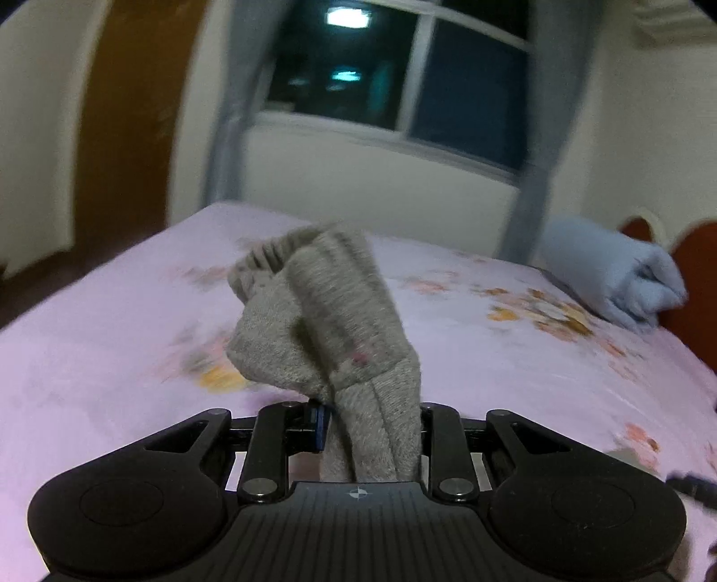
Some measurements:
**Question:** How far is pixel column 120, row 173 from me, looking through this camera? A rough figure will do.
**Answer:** 1.51 m from the camera.

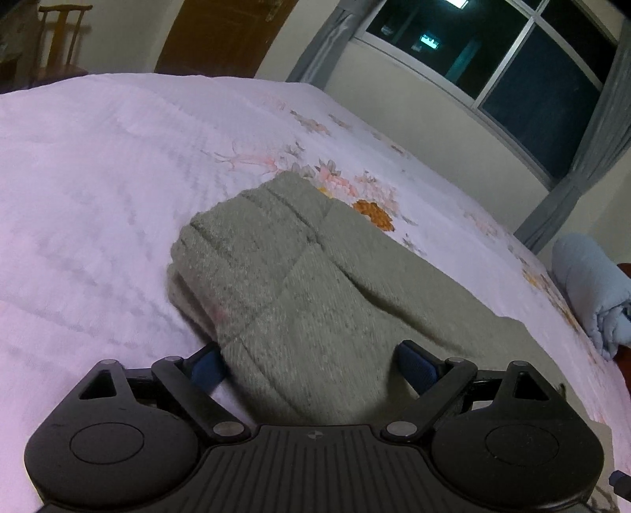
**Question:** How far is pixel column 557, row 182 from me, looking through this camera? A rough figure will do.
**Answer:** 1.44 m from the camera.

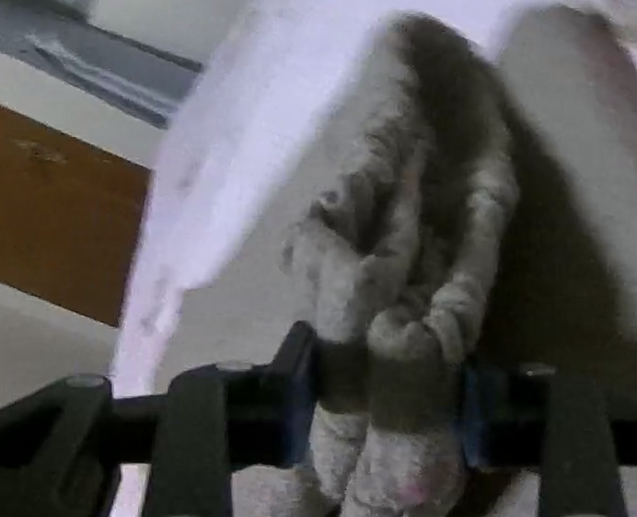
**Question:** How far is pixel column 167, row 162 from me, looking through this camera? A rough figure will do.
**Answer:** 1.41 m from the camera.

